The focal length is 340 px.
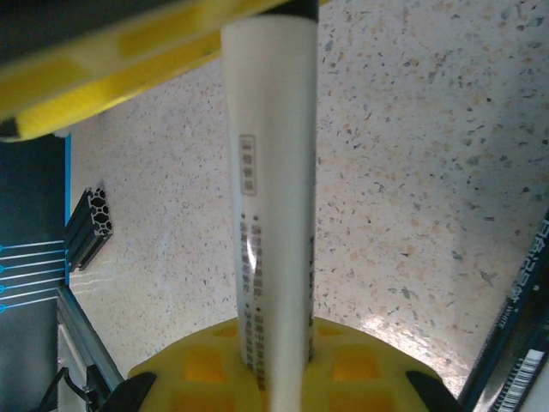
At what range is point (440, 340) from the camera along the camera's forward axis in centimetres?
13.0

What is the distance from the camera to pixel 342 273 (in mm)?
162

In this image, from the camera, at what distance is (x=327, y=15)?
15.9 cm

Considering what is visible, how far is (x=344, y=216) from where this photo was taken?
0.159 m

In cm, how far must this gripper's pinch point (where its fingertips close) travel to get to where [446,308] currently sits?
7.4

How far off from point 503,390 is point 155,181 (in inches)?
10.94

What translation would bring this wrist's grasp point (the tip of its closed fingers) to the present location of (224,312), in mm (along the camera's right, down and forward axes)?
(-37, 37, 142)

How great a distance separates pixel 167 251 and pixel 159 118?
115mm

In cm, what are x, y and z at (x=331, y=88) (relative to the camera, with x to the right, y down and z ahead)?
(2.7, -5.8, 16.0)

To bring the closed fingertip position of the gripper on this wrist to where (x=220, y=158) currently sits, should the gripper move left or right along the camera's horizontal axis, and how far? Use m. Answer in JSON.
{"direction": "left", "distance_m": 0.039}

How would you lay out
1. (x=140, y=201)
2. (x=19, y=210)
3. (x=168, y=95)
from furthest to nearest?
(x=19, y=210) > (x=140, y=201) > (x=168, y=95)

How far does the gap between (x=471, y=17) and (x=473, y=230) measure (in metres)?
0.075

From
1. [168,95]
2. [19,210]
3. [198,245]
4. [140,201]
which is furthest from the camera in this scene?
[19,210]

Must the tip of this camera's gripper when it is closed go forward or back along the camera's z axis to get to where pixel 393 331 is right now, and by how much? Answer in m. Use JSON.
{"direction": "forward", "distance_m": 0.052}

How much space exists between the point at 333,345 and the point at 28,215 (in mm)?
643

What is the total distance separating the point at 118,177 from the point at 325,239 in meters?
0.283

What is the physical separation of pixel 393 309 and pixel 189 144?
18.7 cm

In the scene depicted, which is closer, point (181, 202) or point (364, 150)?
point (364, 150)

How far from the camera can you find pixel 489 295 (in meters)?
0.118

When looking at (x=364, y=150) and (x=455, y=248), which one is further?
(x=364, y=150)

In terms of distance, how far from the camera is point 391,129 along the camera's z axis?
0.140m

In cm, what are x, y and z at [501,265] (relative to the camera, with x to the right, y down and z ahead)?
(7.8, 1.9, 11.4)

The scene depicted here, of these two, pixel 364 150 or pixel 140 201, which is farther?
pixel 140 201

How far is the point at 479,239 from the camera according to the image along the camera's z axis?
0.389ft

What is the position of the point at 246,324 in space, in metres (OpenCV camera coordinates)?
(-0.006, 0.023, 0.066)

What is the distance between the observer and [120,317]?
39.0 centimetres

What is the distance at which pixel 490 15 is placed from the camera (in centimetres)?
11.2
